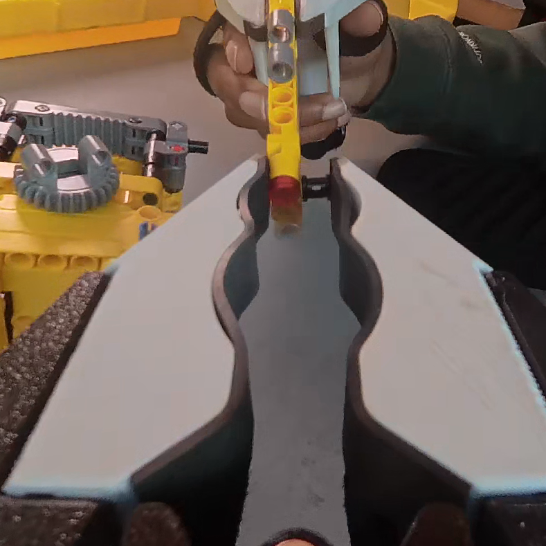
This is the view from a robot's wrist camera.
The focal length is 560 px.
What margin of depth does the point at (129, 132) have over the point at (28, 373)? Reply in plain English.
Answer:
Depth difference is 0.13 m.
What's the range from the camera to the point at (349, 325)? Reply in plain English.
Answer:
0.29 m from the camera.
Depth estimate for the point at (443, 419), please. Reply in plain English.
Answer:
It's 0.07 m away.
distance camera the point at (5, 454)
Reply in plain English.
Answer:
It's roughly 0.07 m from the lens.
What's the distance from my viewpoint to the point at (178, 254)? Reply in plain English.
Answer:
0.10 m.
